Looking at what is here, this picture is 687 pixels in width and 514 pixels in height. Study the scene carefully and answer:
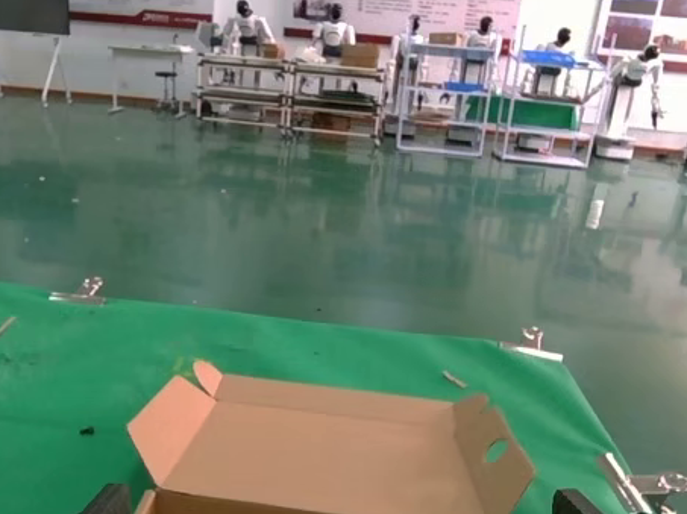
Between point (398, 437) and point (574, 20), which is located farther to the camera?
point (574, 20)

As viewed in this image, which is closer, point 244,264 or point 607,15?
point 244,264

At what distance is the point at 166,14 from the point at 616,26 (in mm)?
4401

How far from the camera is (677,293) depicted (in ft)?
9.604

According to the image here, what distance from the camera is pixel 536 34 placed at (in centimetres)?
569.5

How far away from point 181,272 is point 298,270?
57.1 centimetres

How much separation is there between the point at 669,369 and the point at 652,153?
4.317 m

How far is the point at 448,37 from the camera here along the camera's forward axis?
17.240 feet

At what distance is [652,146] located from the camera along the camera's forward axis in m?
5.744

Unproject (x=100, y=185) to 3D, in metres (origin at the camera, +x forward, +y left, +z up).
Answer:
(3.944, 1.656, 0.486)

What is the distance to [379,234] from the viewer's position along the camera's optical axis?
11.447ft

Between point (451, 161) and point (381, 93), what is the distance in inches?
45.11

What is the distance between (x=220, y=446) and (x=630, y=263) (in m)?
3.237

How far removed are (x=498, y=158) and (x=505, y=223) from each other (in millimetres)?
1806

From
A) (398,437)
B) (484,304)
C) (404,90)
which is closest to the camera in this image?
(398,437)

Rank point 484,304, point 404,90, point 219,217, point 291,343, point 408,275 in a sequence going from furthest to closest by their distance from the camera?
1. point 404,90
2. point 219,217
3. point 408,275
4. point 484,304
5. point 291,343

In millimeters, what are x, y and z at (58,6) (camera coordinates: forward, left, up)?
(6040, 3023, 2656)

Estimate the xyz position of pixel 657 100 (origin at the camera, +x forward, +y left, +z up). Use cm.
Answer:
(538.9, -277.3, 138.5)

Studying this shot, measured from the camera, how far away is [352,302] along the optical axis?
2.683 m

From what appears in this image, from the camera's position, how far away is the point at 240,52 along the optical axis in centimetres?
600.2

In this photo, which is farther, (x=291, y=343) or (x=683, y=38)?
(x=683, y=38)

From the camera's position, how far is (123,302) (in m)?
0.776

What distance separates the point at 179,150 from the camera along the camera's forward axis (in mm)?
4928
